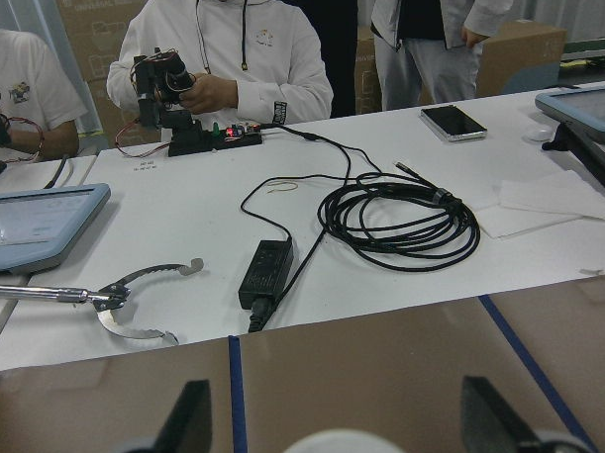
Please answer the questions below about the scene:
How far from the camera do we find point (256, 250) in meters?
0.611

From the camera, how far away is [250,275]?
22.41 inches

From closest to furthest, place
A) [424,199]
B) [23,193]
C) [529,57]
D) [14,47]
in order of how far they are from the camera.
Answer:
1. [424,199]
2. [23,193]
3. [14,47]
4. [529,57]

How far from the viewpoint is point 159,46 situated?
4.077ft

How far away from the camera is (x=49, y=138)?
1.268m

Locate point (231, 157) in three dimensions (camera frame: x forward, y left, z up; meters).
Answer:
(0.926, 0.144, 0.139)

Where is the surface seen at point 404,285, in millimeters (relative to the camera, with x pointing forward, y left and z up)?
(573, -128, -74)

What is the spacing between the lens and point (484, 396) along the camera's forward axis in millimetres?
133

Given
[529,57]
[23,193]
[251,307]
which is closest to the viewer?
[251,307]

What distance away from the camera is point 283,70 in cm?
126.8

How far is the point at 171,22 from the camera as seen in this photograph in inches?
48.52

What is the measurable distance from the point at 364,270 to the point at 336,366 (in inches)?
9.05

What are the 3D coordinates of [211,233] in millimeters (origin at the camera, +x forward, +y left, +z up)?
(705, 140, -11)

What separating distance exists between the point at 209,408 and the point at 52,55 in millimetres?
1421

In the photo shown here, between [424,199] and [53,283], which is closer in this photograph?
[53,283]

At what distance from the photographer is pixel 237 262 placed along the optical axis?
0.640 meters

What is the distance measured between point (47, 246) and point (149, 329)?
23.5 centimetres

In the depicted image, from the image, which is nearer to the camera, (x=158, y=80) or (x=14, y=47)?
(x=158, y=80)

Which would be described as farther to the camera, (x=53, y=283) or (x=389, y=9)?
(x=389, y=9)

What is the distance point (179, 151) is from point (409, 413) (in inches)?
30.09

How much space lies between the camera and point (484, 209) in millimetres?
692

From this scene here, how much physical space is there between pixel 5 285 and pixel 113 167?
40.5 cm

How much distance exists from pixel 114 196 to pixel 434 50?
3.695 feet
